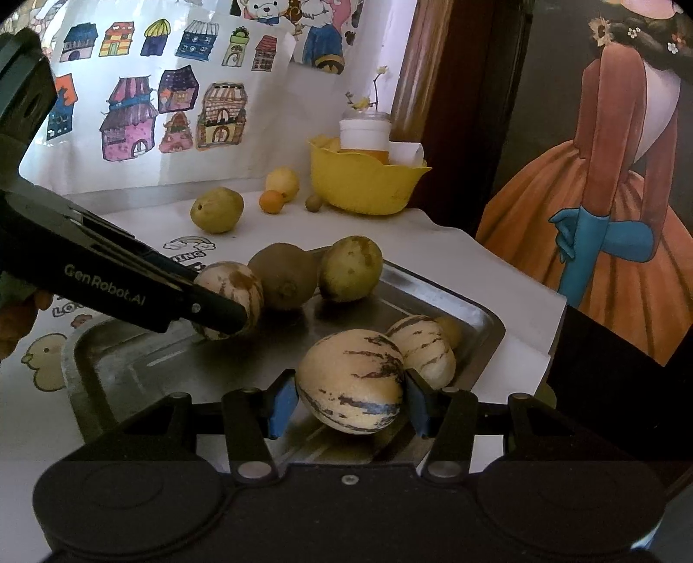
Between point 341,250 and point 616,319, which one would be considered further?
point 616,319

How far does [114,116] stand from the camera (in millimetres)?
270

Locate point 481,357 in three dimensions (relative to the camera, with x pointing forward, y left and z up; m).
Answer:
(0.215, -0.094, -0.042)

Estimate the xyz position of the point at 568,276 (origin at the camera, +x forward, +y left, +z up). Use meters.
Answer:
(0.605, -0.488, 0.050)

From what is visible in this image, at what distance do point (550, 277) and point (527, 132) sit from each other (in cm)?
33.5

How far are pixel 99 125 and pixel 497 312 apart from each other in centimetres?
52.3

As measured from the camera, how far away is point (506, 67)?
0.539 meters

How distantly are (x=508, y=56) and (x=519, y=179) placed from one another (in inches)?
12.15

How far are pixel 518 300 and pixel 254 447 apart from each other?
38.3cm

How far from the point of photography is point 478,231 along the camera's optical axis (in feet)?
2.417

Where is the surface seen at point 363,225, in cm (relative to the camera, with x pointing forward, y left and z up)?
(46.6, -2.0, 10.7)

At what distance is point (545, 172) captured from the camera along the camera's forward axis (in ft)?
1.882

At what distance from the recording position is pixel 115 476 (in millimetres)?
44

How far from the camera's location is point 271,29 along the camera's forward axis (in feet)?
1.140

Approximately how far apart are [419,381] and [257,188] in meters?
0.479

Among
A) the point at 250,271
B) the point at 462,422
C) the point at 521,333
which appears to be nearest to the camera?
the point at 462,422

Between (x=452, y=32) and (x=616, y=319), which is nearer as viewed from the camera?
(x=452, y=32)

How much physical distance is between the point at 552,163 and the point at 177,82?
2.326 ft

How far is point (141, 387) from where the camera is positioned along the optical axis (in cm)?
15.7

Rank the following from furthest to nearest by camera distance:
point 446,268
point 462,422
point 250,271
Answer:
1. point 446,268
2. point 250,271
3. point 462,422

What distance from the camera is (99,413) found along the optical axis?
0.398 feet

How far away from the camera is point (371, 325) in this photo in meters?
0.256
